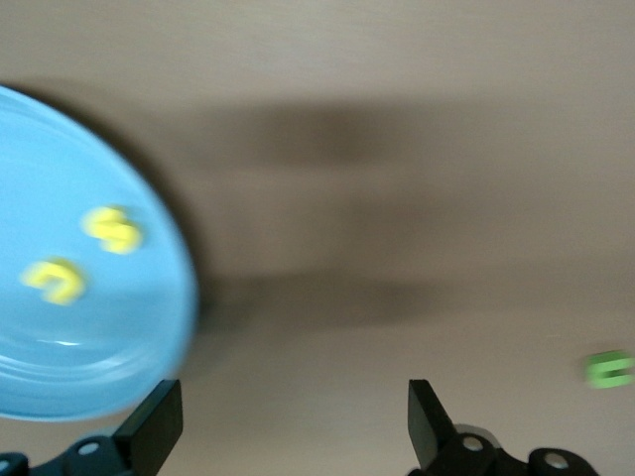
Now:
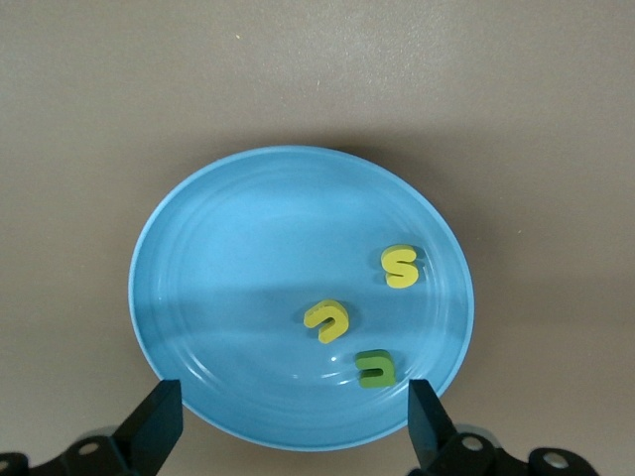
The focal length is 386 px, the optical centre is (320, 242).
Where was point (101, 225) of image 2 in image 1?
out of view
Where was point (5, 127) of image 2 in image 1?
out of view
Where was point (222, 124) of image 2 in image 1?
out of view
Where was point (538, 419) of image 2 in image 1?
[317, 377]
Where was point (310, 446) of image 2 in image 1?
[63, 415]
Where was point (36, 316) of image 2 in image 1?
out of view
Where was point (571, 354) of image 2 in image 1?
[334, 308]
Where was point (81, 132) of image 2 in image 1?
out of view
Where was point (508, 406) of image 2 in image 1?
[283, 364]
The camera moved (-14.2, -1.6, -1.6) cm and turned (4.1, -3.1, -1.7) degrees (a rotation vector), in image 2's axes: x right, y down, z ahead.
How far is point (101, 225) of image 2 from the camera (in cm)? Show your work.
Match in image 1: out of view, so can't triangulate
Depth ~ 23.2 cm
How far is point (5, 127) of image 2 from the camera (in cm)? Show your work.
Match in image 1: out of view, so can't triangulate
Depth ~ 21.5 cm
